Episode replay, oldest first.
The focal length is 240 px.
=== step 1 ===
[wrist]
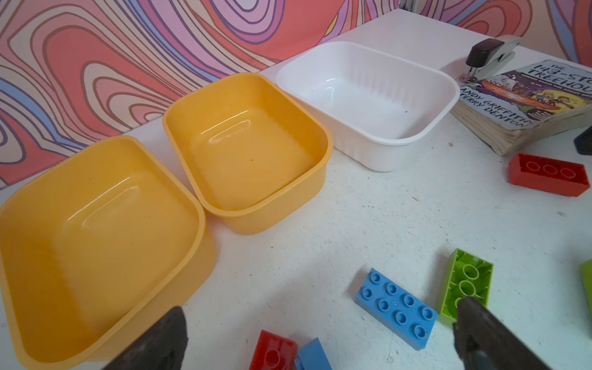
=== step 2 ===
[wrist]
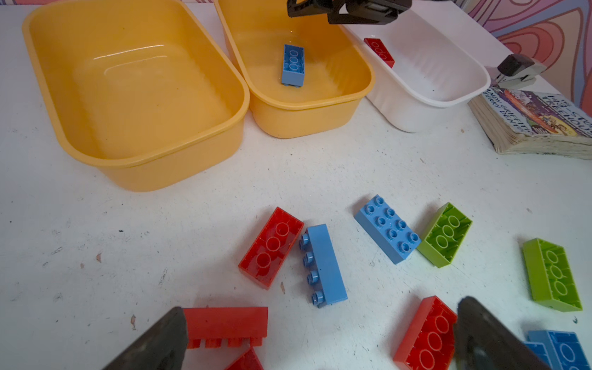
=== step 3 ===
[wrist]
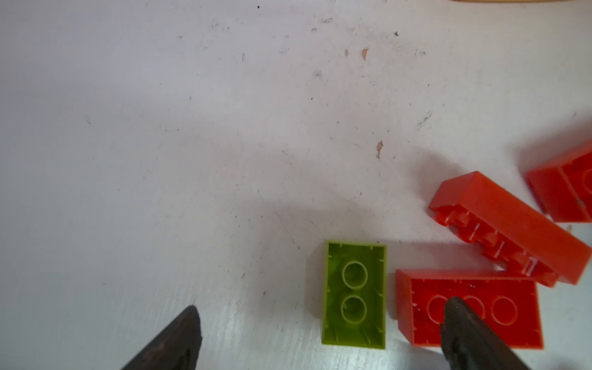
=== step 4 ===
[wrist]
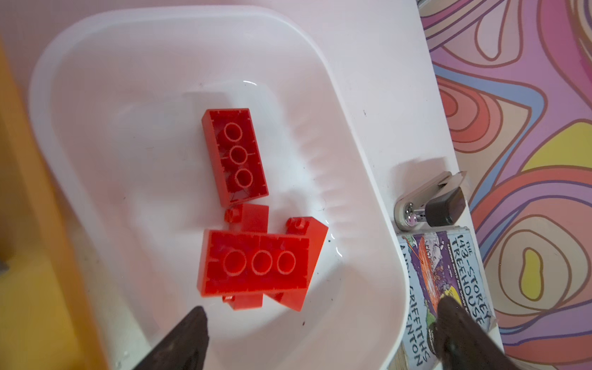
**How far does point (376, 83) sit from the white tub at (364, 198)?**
18.2cm

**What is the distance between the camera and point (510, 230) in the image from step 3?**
11.5cm

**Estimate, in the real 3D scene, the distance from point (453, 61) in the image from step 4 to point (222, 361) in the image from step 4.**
53.9cm

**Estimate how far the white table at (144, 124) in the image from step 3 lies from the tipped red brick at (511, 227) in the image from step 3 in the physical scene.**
22.4cm

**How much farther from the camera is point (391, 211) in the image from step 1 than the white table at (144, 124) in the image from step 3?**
11.9cm

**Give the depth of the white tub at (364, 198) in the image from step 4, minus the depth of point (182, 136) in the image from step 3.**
2.9cm

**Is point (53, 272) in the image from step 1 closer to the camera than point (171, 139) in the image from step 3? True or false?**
false

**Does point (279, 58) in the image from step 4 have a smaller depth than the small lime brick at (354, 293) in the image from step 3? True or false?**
false

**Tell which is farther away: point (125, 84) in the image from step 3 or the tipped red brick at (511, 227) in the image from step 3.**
point (125, 84) in the image from step 3

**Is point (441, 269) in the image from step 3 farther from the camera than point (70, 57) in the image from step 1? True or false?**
false

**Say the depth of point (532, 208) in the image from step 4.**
38.2cm

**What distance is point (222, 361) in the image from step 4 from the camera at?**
16.8cm

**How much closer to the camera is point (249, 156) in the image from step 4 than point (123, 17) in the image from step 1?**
21.3cm

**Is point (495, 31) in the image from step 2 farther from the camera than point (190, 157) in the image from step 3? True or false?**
true

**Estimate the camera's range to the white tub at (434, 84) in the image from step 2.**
40.9cm

